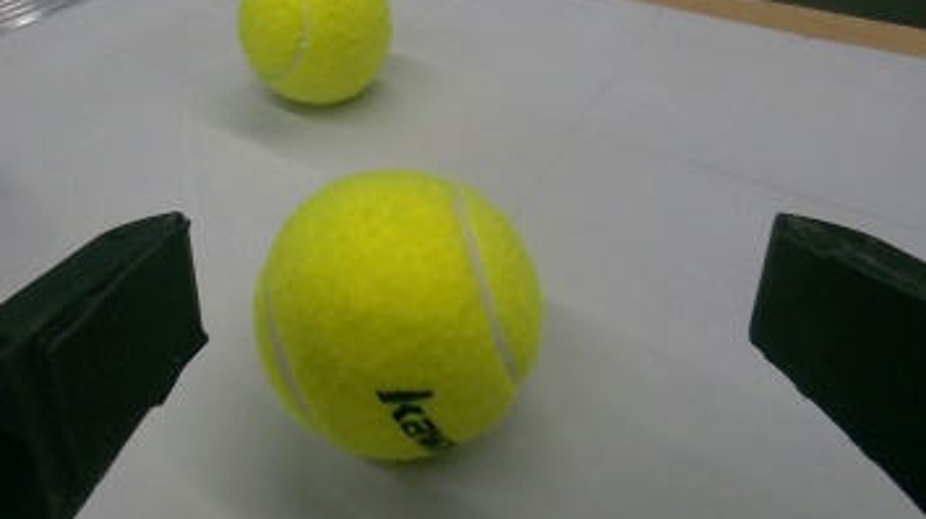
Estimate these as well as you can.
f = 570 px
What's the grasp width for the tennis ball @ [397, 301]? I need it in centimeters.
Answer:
6.0
